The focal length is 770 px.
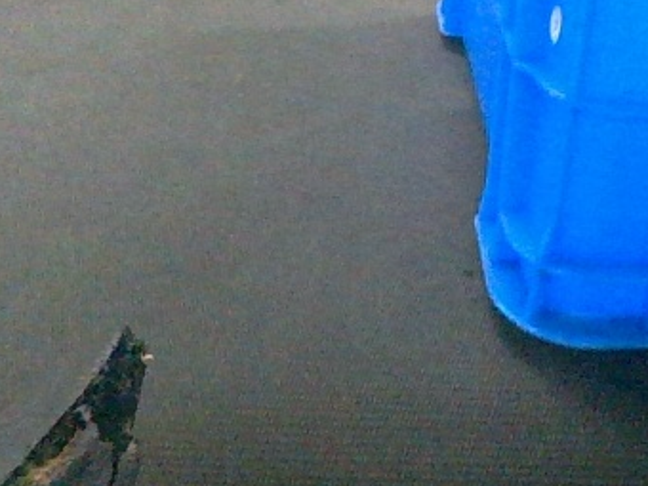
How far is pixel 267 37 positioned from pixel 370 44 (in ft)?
0.215

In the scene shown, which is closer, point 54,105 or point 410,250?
point 410,250

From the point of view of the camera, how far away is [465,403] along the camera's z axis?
0.794 feet

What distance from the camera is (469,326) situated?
264 mm

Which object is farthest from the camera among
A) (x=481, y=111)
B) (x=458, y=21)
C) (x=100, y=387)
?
(x=458, y=21)

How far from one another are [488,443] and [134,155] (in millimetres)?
215

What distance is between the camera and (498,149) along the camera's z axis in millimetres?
285

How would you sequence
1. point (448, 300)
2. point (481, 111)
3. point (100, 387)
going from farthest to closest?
point (481, 111) > point (448, 300) > point (100, 387)

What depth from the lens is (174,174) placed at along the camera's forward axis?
349 millimetres

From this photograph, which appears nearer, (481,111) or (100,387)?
(100,387)

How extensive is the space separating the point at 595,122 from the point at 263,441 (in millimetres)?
134

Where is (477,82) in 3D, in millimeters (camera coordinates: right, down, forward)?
(82, -86, 406)

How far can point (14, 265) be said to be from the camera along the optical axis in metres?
0.304

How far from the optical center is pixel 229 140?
0.374 m

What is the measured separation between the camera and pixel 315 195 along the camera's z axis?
33.1 centimetres

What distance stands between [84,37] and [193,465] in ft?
1.119

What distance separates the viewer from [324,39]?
479 millimetres

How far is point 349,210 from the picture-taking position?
1.051 feet

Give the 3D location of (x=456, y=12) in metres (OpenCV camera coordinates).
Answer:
(0.082, -0.143, 0.466)

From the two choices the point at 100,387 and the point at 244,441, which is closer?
the point at 100,387

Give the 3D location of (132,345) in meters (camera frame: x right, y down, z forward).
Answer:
(-0.024, 0.013, 0.102)

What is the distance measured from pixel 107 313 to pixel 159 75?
19.9 cm

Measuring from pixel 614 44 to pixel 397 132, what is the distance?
0.609 ft
